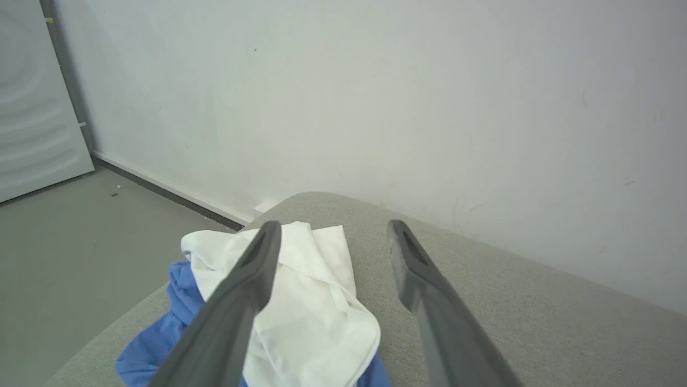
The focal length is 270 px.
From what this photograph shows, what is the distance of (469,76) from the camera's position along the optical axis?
465mm

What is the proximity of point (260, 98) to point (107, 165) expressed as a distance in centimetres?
119.6

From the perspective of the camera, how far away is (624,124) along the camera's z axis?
1.299 ft

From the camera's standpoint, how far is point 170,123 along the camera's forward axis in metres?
0.915

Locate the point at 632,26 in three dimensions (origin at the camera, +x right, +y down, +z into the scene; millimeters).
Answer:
(396, -229, 346)

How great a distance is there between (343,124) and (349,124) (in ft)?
0.050

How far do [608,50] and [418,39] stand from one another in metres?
0.276

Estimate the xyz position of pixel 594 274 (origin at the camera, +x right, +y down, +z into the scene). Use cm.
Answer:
(47.7, 15.5, 50.8)

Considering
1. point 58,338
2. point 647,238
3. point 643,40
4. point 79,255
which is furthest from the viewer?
point 79,255

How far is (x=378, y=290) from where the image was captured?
1.039ft

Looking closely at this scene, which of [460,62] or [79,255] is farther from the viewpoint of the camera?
[79,255]

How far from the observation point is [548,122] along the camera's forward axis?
0.442 metres

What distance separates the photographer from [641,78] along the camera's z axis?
36.5 centimetres

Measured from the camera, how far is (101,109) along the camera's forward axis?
1.096 meters

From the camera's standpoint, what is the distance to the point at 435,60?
0.477 metres

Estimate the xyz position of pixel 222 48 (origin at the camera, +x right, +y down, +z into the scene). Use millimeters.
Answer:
(-305, -362, 673)

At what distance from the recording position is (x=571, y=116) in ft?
1.391

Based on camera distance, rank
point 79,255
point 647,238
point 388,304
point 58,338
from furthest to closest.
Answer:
1. point 79,255
2. point 58,338
3. point 647,238
4. point 388,304

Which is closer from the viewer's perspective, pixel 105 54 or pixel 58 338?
pixel 58 338

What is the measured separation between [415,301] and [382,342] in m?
0.218

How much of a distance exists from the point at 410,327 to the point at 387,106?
1.362ft

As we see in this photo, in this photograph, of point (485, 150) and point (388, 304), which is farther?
point (485, 150)

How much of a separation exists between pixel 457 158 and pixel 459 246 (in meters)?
0.199
